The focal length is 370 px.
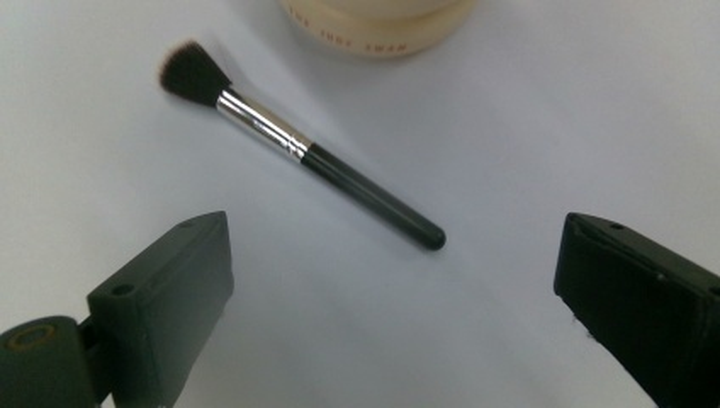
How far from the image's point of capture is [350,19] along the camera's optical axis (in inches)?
5.73

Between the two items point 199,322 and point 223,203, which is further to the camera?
point 223,203

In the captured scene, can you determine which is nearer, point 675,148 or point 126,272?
point 126,272

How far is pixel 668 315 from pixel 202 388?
17.8 cm

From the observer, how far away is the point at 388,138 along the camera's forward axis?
17.7 cm

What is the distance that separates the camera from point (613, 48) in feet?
0.592

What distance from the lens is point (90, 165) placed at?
0.173 m

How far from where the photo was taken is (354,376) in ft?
0.564

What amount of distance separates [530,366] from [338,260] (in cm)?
10.4

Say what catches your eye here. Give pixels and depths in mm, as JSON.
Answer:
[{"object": "black-handled makeup brush", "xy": [306, 153], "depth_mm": 166}, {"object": "holder", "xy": [382, 26], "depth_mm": 146}]

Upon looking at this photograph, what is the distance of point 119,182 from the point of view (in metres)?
0.173

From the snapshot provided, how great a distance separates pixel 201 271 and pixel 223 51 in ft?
0.443

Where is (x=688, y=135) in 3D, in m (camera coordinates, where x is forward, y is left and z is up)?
(0.180, -0.161, 0.033)

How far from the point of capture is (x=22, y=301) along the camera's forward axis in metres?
0.170

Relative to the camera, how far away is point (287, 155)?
173mm

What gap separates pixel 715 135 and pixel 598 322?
0.552ft

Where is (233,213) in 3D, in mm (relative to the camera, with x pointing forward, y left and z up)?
(174, 59, -5)
